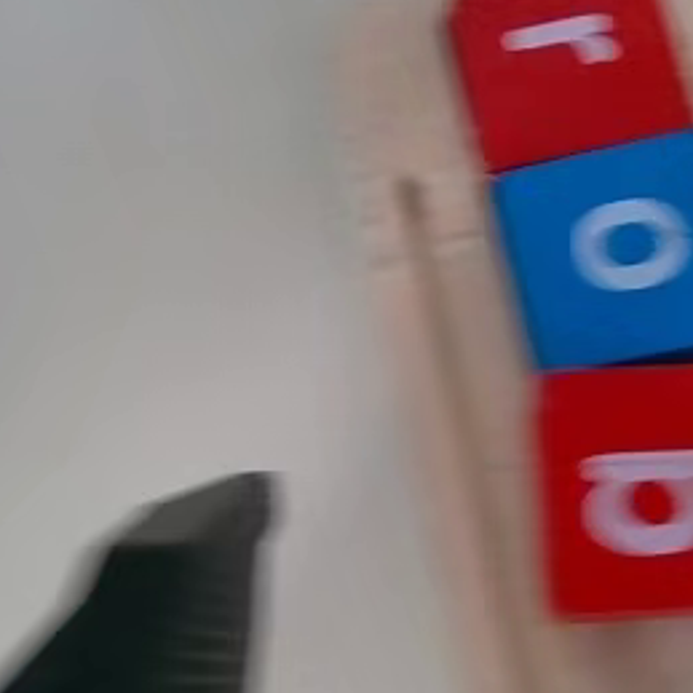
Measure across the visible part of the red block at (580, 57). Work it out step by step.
Physical span: about 3.3 cm
Opposite edges: (461, 85), (670, 37)
Apparent span = sqrt((670 - 461)^2 + (85 - 37)^2) = 214 px
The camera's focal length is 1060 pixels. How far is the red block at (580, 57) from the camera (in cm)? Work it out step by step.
Depth = focal length * physical span / apparent span = 1060 * 3.3 / 214 = 16.3 cm
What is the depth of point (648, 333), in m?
0.14
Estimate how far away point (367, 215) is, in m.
0.16
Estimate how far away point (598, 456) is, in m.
0.14
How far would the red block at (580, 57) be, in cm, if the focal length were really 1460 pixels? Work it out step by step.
Depth = focal length * physical span / apparent span = 1460 * 3.3 / 214 = 22.5 cm
